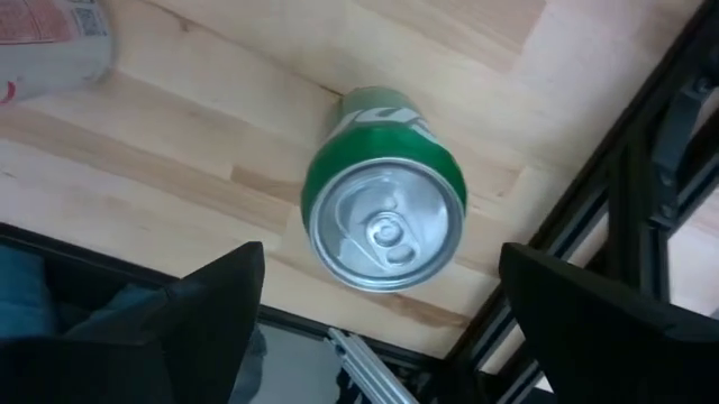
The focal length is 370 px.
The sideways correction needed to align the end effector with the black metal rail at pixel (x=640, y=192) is 146 millimetres right.
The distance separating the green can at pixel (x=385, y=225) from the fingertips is 20 millimetres.
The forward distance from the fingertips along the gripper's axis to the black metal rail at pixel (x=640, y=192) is 94 millimetres.
